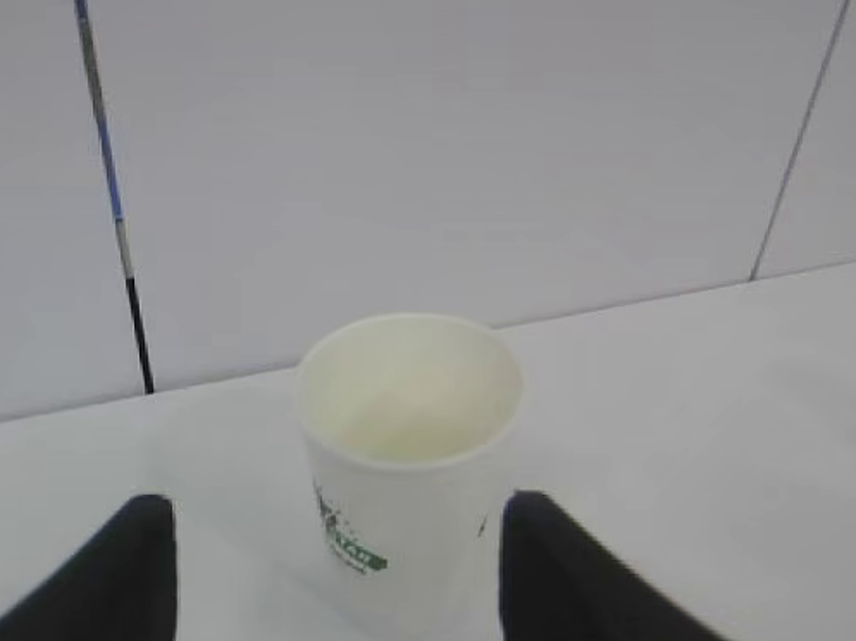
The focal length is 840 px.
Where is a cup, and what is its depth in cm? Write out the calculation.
Pixel: (409, 397)
Endpoints: (409, 314), (409, 636)
Size in the image = 636 - 314 = 322 px
Real size ≈ 13.3 cm
Distance from the camera = focal length × real size / size in the image = 840 × 13.3 / 322 = 34.7 cm
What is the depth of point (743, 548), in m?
0.39
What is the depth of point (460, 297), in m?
0.51
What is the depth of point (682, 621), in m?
0.09
